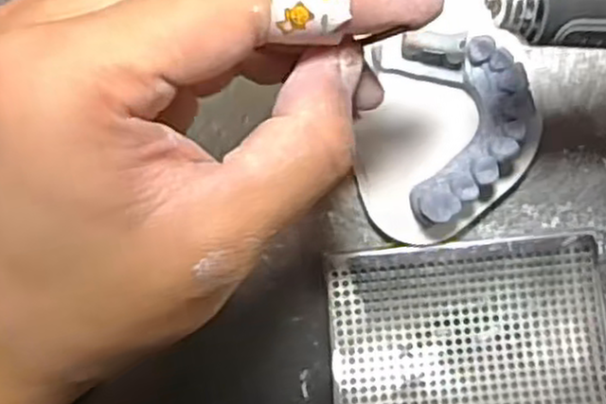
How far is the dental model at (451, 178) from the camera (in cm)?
25.5
